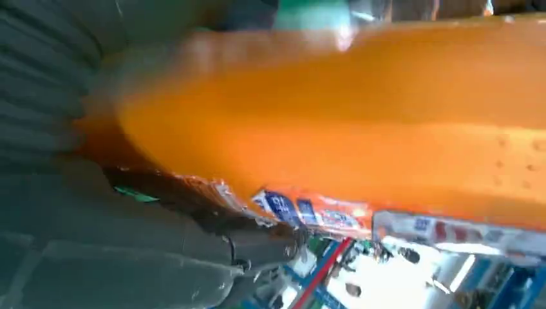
**From the camera, how far is the surface at (333, 280)? I need it in meters. Round it. Answer in JSON.**
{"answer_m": 4.3}

**distance from camera to the surface at (353, 268)? I need it in meters. Round it. Answer in JSON.**
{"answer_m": 4.2}

**What distance is the surface at (342, 264) from the camera at? I need it in meters. Round it. Answer in JSON.**
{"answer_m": 4.2}

**Based on this photo, what's the distance between the surface at (342, 264) and the surface at (353, 268)? I need it in meters. Round it. Answer in JSON.**
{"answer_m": 0.2}

